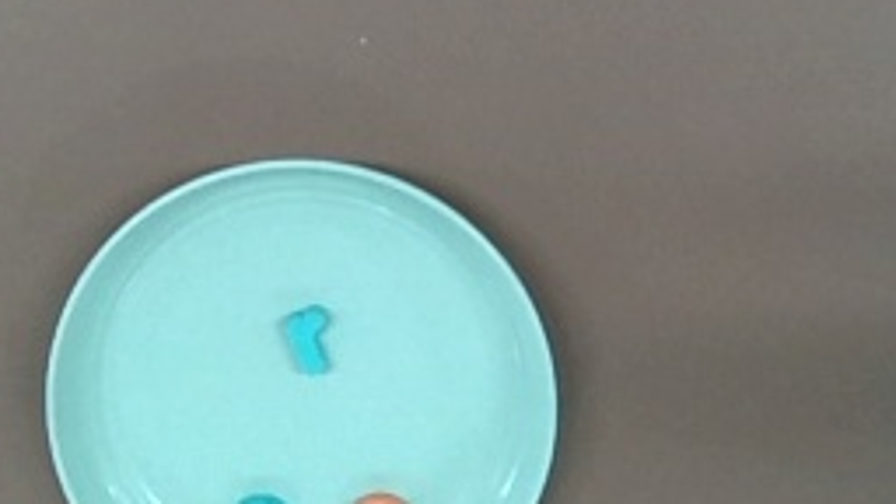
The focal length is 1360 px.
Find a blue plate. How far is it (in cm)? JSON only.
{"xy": [295, 344], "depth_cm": 53.9}
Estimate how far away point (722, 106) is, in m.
0.528
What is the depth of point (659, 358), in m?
0.543
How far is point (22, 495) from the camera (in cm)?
55.9
